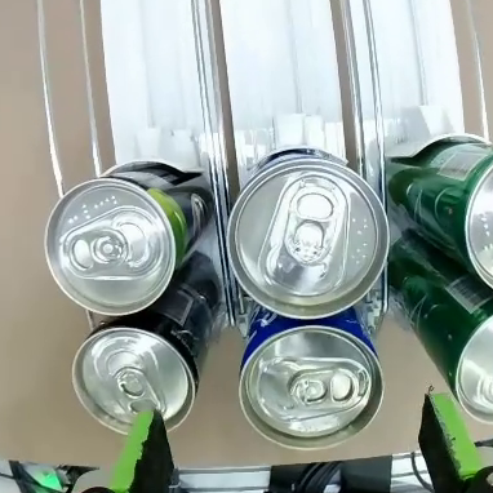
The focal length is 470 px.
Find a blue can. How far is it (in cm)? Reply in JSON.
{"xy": [309, 373], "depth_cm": 15.8}
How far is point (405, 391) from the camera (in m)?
0.320
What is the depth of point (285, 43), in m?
0.248
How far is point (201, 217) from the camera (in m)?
0.229
